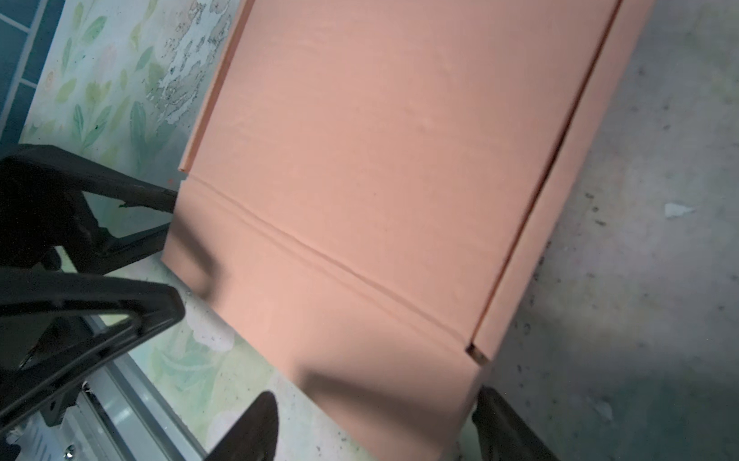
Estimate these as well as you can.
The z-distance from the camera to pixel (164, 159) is 0.234 m.
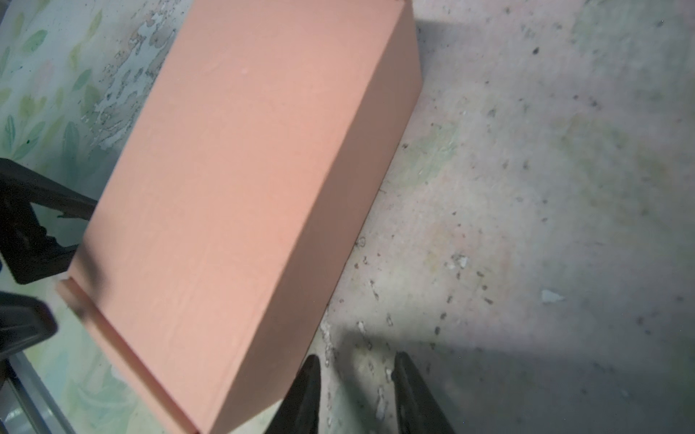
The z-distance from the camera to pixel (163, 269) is 0.092 m.
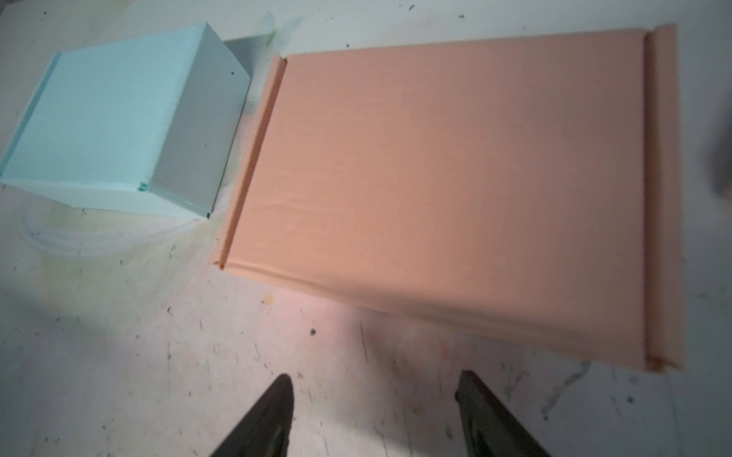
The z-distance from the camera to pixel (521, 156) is 0.087 m.
